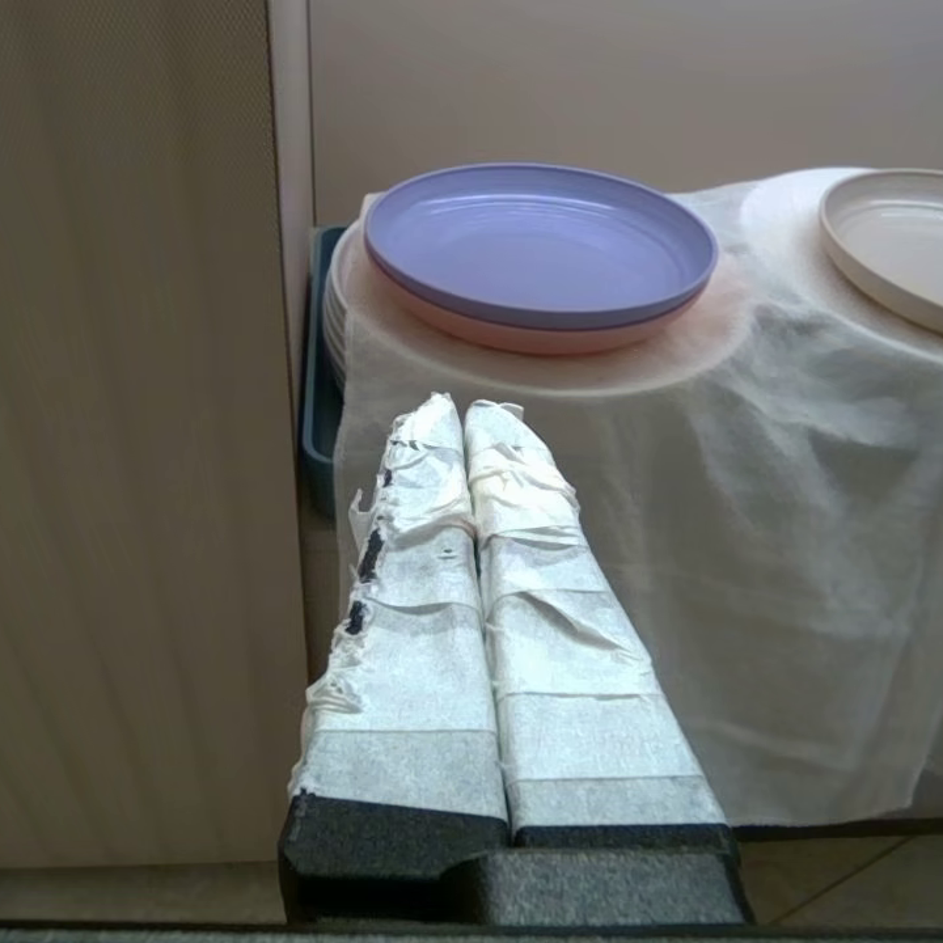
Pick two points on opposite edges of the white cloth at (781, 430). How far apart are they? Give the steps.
Real span ≈ 41.9 cm
Edge pixels: (781, 178), (781, 823)
Span in pixels = 823 − 178 = 645 px
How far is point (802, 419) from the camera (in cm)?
44.1
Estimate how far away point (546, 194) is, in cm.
54.2
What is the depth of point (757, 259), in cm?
50.8
